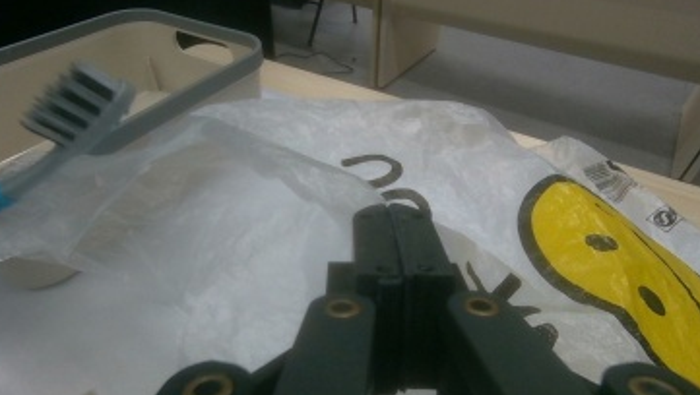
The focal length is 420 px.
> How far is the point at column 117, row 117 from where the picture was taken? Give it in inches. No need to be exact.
5 in
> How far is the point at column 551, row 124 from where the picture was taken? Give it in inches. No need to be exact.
68 in
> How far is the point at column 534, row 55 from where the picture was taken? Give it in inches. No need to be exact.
87 in
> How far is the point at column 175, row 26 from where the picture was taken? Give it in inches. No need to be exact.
17 in
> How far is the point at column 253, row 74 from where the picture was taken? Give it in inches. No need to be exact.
14 in
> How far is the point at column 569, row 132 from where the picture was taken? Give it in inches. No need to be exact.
67 in
